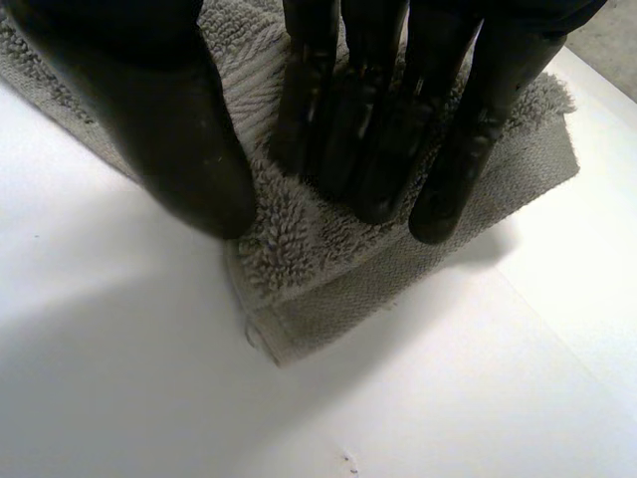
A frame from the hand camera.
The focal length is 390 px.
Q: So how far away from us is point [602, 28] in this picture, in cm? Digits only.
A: 53.0
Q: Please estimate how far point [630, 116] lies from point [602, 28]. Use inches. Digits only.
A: 6.0
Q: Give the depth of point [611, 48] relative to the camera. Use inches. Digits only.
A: 20.9
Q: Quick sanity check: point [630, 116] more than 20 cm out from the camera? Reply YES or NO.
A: YES.
